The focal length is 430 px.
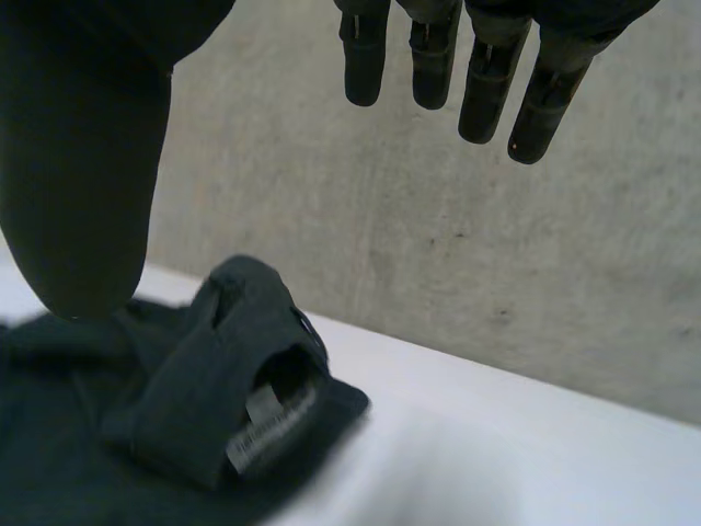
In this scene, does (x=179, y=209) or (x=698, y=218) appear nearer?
(x=698, y=218)

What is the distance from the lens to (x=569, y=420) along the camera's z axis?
489 mm

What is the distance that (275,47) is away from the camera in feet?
2.176

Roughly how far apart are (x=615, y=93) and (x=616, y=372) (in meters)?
0.336

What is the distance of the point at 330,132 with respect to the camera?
645 mm

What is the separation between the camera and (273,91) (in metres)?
0.674

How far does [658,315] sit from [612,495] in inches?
9.07

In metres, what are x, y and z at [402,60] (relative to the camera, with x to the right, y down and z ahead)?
(0.077, -0.272, 0.589)

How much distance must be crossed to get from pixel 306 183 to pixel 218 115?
0.201 metres

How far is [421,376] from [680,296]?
1.038 feet

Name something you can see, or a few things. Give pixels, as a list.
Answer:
- white label (268, 429)

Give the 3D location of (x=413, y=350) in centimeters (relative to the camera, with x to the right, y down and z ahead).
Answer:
(9.4, 12.8, 60.9)

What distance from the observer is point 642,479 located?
41.4cm

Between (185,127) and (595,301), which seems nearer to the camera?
(595,301)

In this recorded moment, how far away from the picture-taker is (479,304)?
592 millimetres

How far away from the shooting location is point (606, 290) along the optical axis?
52.7cm

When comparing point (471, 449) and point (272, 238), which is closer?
point (471, 449)

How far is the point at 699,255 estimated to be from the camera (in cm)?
48.5
